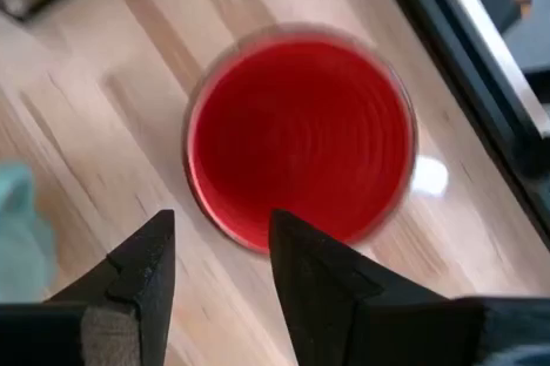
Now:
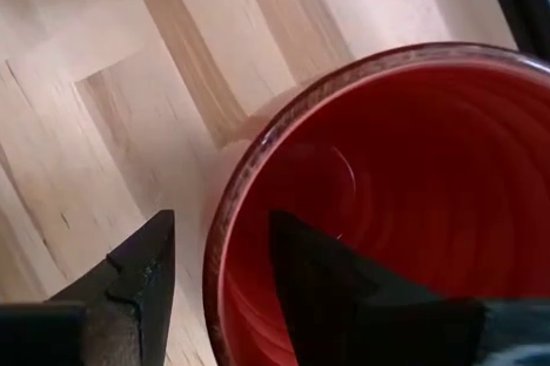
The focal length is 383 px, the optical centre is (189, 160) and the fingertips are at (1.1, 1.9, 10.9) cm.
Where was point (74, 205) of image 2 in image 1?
[106, 169]
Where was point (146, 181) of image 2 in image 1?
[154, 144]
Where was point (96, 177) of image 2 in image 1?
[119, 147]
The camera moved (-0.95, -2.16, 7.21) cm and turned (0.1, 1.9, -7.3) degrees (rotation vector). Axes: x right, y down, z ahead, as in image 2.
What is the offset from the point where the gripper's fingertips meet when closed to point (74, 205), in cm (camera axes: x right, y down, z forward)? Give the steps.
In image 1: (106, 169)
Lens distortion: small
Corrected for the turn = (106, 169) rotated by (-0.1, -1.9, 7.3) degrees = (92, 158)
Disparity in y = 158 - 205 = -47 px
Pixels from centre = 158 - 160 = -2 px
Depth = (focal length * move down - pixels from centre * move ahead) / disparity = (383 * (-2.16) - (-2) * 7.21) / (-47) = (-827.28 - (-14.42)) / (-47) = -812.86 / (-47) = 17.3 cm
Right of the camera = (x - centre x) * depth / focal length = (74 - 189) * 17.3 / 383 = -5.2 cm
Down from the camera = (y - centre y) * depth / focal length = (205 - 160) * 17.3 / 383 = 2.0 cm
Offset = (right, down, depth) - fingertips = (-5.2, 2.0, 17.3) - (1.1, 1.9, 10.9) = (-6.3, 0.1, 6.4) cm
Is that point where the fingertips would close? no
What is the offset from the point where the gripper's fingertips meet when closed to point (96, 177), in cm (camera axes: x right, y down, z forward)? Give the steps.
In image 1: (119, 147)
Lens distortion: small
Corrected for the turn = (119, 147) rotated by (-0.1, -1.9, 7.3) degrees = (108, 138)
Disparity in y = 138 - 177 = -39 px
Pixels from centre = 138 - 160 = -22 px
Depth = (focal length * move down - pixels from centre * move ahead) / disparity = (383 * (-2.16) - (-22) * 7.21) / (-39) = (-827.28 - (-158.62)) / (-39) = -668.66 / (-39) = 17.1 cm
Right of the camera = (x - centre x) * depth / focal length = (96 - 189) * 17.1 / 383 = -4.2 cm
Down from the camera = (y - centre y) * depth / focal length = (177 - 160) * 17.1 / 383 = 0.8 cm
Offset = (right, down, depth) - fingertips = (-4.2, 0.8, 17.1) - (1.1, 1.9, 10.9) = (-5.3, -1.1, 6.2) cm
Is that point where the fingertips would close? no
